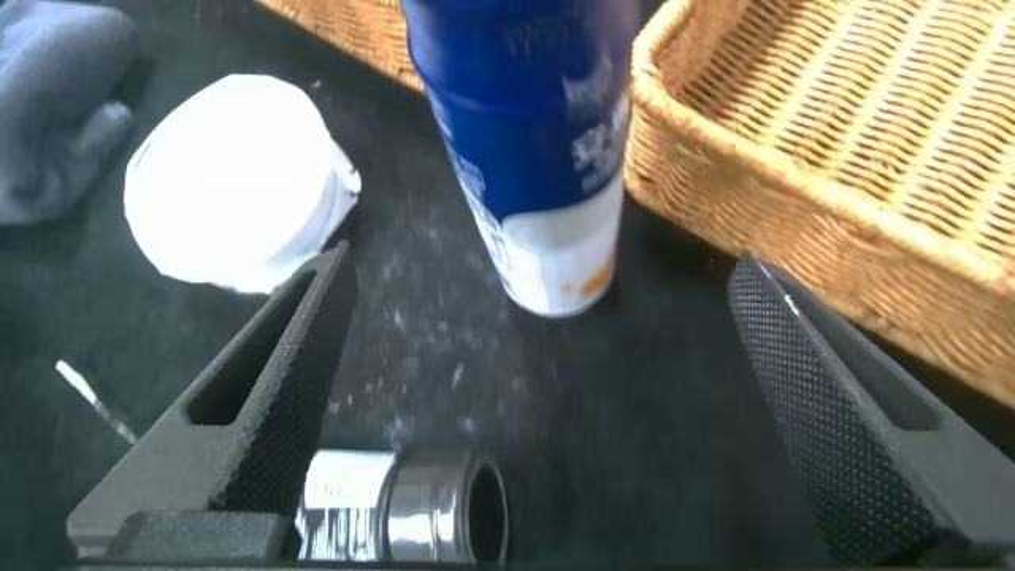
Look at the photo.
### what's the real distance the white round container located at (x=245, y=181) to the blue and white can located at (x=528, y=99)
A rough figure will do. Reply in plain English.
Best guess: 0.18 meters.

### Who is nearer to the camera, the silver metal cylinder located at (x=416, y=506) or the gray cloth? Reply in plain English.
Pretty sure it's the silver metal cylinder.

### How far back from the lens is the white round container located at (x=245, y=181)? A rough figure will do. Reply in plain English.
Close to 0.23 meters.

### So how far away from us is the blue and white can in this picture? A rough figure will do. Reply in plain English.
Approximately 0.10 meters.

